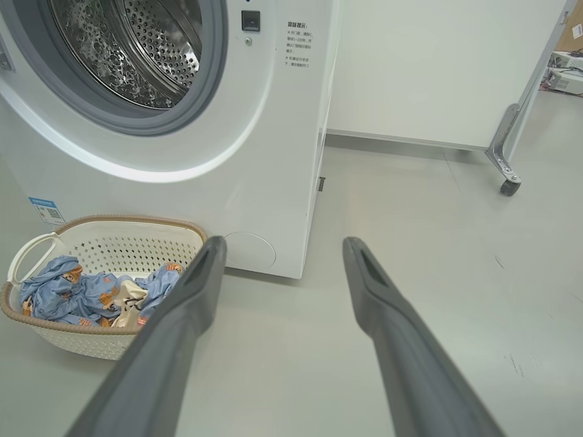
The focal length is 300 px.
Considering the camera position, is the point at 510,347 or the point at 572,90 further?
the point at 572,90

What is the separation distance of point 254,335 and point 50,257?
367mm

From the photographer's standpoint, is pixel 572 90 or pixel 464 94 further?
pixel 572 90

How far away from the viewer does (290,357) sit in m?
0.489

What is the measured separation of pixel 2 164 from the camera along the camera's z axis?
87.5cm

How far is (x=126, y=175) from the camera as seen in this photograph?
0.478 metres

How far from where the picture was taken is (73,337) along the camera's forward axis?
1.254 feet

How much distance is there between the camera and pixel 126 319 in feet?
1.369

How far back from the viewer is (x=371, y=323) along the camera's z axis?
0.081 metres

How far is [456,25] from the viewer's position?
78.4 cm

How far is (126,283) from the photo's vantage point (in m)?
0.411

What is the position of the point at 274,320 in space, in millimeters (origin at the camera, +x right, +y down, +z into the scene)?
(-32, 184, 537)

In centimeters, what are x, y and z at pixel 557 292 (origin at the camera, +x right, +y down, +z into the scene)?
(55.6, 15.4, 64.1)

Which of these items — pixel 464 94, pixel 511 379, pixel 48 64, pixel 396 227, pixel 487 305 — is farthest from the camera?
pixel 464 94

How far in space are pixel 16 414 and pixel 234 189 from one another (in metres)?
0.455

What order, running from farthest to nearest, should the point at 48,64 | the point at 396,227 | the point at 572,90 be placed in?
the point at 572,90 → the point at 396,227 → the point at 48,64

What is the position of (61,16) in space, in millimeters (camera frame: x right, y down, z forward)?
(-357, -314, 423)

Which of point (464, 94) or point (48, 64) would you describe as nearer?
point (48, 64)

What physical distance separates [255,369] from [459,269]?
48.6cm

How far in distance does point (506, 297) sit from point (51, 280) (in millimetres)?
814

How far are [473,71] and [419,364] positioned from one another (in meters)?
1.027

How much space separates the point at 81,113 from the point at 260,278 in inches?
16.63

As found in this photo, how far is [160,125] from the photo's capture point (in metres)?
0.429
